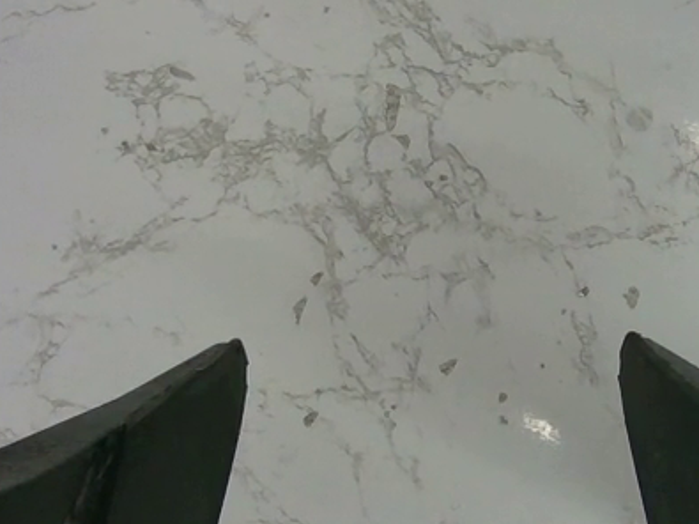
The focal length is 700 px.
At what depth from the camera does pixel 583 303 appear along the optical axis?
13.86 inches

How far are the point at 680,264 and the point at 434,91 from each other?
0.162 meters

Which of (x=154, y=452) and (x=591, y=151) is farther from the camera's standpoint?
(x=591, y=151)

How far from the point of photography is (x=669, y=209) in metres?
0.340

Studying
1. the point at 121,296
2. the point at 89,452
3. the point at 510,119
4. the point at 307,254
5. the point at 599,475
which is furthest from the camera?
the point at 121,296

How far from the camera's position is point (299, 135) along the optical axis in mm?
409

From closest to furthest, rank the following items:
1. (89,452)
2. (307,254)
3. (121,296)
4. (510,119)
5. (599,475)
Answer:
(89,452) → (599,475) → (510,119) → (307,254) → (121,296)

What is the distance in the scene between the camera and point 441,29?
0.384 meters

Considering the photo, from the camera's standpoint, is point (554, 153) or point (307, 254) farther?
point (307, 254)

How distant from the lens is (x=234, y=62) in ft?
1.395

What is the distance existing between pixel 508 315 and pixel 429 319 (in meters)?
0.044

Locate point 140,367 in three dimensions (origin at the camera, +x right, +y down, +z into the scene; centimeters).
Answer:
(-12.5, 6.4, 43.6)

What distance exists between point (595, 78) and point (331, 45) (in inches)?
5.94

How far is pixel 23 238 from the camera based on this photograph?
0.468 meters

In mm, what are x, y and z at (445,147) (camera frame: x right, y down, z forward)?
(53, -63, 380)

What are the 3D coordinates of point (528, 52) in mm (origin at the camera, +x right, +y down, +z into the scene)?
(97, -114, 367)

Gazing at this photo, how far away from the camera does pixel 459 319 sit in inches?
14.70

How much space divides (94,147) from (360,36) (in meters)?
0.182

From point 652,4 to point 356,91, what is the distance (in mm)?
167

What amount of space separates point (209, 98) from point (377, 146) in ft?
0.363

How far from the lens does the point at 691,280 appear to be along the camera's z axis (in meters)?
0.335

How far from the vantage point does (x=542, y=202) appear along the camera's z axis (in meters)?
0.361

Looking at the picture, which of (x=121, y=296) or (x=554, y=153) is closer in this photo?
(x=554, y=153)
